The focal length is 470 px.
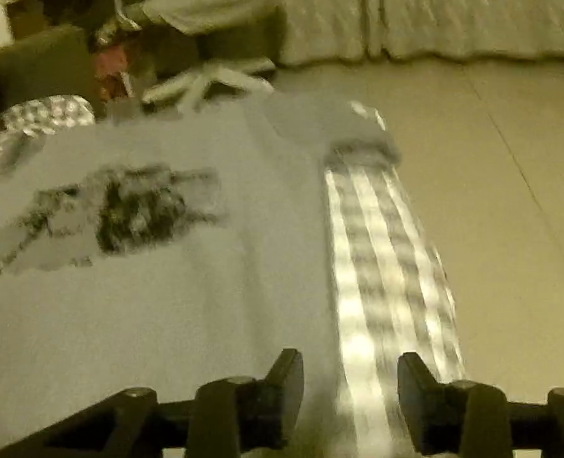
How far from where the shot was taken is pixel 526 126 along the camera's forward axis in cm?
135.0

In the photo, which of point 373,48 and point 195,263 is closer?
point 195,263

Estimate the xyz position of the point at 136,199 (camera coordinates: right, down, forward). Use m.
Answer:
(-0.139, -0.029, 0.438)

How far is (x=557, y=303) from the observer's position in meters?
0.770

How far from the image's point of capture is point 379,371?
25.1 cm

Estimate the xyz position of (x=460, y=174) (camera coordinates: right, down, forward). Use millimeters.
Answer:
(464, -146, 1177)

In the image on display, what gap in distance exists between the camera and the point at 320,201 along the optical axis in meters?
0.383

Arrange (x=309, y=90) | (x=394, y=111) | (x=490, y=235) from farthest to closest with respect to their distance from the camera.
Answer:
(x=309, y=90) > (x=394, y=111) > (x=490, y=235)

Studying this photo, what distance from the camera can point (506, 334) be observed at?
74.2 centimetres

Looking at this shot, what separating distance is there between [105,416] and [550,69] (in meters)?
2.188

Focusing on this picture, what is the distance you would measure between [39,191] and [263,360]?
0.387m

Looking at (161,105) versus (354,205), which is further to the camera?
(161,105)

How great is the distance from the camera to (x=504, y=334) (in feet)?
2.437

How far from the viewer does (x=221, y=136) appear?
1.693 ft

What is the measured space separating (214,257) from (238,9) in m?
1.351

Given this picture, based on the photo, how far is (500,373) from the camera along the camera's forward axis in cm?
68.1

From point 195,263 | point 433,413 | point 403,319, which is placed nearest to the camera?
point 433,413

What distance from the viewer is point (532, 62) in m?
1.841

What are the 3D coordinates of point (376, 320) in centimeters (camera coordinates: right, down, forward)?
(5.7, 5.6, 28.3)

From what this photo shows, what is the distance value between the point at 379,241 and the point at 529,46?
1.900 meters

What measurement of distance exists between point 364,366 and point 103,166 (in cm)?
39.4

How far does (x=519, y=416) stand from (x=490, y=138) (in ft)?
4.552

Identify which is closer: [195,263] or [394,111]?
[195,263]
